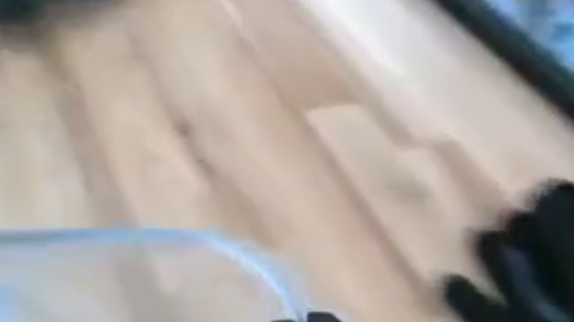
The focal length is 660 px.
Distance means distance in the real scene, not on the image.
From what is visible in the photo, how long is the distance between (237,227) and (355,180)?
3.35 inches

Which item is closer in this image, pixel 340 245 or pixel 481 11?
pixel 340 245

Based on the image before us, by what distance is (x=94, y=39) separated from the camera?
485 millimetres

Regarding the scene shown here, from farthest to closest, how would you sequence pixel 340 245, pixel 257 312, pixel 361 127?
pixel 361 127
pixel 340 245
pixel 257 312

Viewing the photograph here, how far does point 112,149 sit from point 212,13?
183 millimetres

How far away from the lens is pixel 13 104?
0.415 metres

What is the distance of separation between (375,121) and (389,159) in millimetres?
41

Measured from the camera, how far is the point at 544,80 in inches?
20.10

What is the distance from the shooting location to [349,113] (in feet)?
1.505

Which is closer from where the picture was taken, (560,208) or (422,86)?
(560,208)

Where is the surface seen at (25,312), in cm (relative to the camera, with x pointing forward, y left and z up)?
(29.7, 12.3, -7.1)

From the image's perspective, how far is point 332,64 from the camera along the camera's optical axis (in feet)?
1.655

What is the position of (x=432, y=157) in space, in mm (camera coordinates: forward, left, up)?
(433, -92, 1)

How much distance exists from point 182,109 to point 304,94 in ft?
0.285

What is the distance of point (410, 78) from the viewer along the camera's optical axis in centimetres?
50.4

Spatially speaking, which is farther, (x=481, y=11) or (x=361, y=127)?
(x=481, y=11)

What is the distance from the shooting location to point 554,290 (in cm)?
33.8

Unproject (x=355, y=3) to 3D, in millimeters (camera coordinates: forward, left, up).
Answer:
(585, -56, 131)

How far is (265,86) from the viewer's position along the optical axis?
1.537 feet

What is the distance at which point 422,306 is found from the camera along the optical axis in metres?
0.336

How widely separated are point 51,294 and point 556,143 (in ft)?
1.121

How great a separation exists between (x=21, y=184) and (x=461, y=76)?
32.6cm

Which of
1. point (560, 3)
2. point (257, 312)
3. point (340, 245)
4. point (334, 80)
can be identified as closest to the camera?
point (257, 312)
